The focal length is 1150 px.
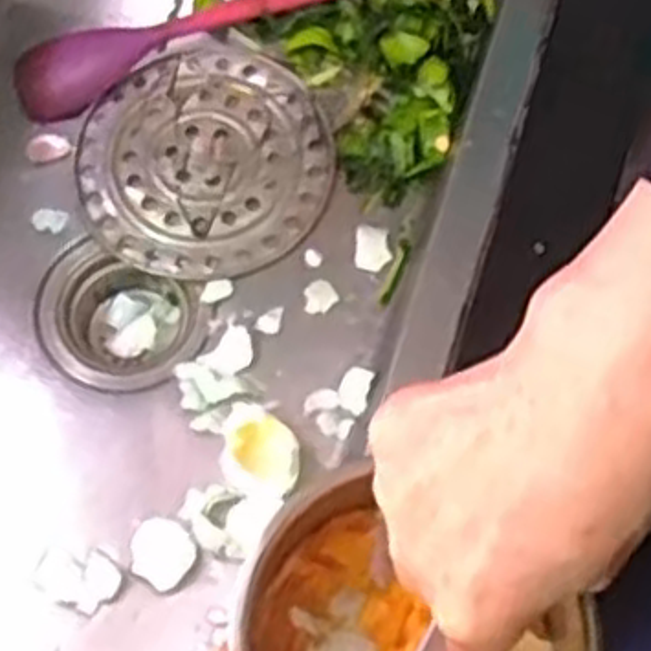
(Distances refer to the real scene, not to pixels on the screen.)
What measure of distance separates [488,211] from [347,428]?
0.205m

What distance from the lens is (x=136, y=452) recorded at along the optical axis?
0.691 m

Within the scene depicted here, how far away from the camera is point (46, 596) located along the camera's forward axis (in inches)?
25.89

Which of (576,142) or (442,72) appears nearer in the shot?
(576,142)

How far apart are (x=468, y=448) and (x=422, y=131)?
430 millimetres

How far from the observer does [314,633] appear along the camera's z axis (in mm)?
464

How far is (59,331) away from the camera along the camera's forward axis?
71.7 centimetres

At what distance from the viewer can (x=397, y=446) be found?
36.8cm

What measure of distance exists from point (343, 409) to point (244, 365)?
66 millimetres

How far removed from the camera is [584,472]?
331mm

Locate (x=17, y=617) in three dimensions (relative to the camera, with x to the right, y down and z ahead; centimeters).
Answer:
(-17.3, 16.3, 65.3)

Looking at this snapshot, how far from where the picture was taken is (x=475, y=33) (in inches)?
30.25

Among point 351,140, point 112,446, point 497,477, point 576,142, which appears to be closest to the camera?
point 497,477

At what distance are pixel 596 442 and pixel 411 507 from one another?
0.067m

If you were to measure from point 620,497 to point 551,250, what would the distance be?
220 mm

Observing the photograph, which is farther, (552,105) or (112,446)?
(112,446)

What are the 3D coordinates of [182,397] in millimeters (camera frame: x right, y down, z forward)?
(-87, 43, 699)

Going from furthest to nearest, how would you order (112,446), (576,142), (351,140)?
(351,140) → (112,446) → (576,142)

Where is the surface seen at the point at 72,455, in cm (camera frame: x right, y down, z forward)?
(-15.2, 7.8, 69.2)

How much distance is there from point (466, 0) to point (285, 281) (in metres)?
0.242

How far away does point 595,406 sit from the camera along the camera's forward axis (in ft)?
1.056

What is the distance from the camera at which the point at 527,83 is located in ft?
1.833

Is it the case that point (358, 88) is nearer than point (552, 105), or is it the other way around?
point (552, 105)
